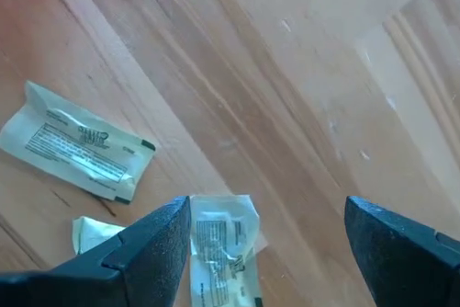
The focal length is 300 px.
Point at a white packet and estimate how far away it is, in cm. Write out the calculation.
Pixel: (53, 135)
Endpoints: (14, 114), (140, 177)
Apparent span = sqrt((140 - 14)**2 + (177 - 114)**2) = 141 px
Physical span ~ 6.2 cm
Depth = focal length * physical span / apparent span = 300 * 6.2 / 141 = 13.2 cm
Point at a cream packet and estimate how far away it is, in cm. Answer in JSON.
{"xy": [93, 232], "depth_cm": 13.7}
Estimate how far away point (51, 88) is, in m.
0.135
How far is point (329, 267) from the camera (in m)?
0.151
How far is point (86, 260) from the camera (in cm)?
6.3
